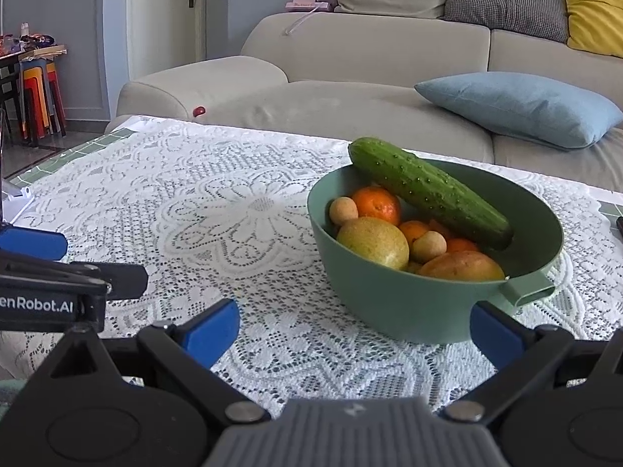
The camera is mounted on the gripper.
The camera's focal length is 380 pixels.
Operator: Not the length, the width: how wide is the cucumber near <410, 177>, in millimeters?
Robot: ~38 mm
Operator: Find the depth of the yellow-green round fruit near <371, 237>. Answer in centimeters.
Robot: ~27.1 cm
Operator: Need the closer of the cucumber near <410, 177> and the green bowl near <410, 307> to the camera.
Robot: the green bowl
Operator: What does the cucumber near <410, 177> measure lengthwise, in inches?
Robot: ~6.2 in
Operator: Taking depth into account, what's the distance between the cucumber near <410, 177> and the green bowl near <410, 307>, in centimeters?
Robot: ~12.7 cm
